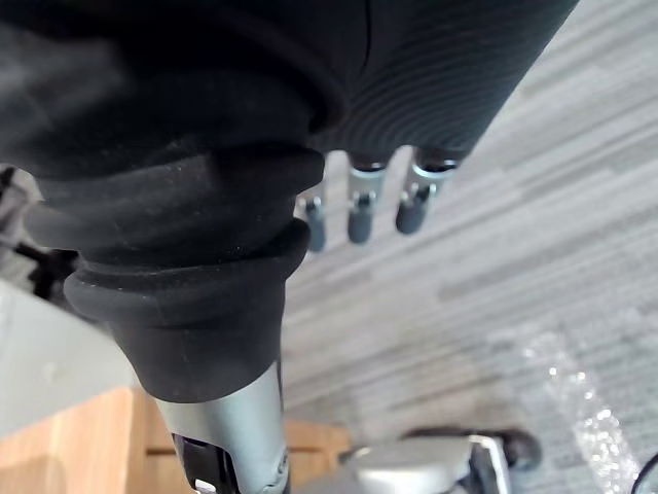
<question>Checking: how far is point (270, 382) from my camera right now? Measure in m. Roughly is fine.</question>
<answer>The distance between the lens and point (270, 382) is 0.08 meters.</answer>
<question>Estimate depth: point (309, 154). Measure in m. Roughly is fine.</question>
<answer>The camera sees point (309, 154) at a depth of 0.07 meters.</answer>
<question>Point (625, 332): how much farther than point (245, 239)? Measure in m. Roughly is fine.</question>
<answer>The depth of point (625, 332) exceeds that of point (245, 239) by 0.41 meters.</answer>
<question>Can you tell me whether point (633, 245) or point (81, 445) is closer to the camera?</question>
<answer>Between point (633, 245) and point (81, 445), the one closer to the camera is point (81, 445).</answer>
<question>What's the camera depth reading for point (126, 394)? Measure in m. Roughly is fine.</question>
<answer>Measured from the camera, point (126, 394) is 0.22 meters away.</answer>
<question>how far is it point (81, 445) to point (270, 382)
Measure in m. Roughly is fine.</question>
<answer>Taking depth into account, point (81, 445) and point (270, 382) are 0.23 meters apart.</answer>
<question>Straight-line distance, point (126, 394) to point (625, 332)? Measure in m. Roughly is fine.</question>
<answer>Point (126, 394) and point (625, 332) sit about 0.65 meters from each other.</answer>
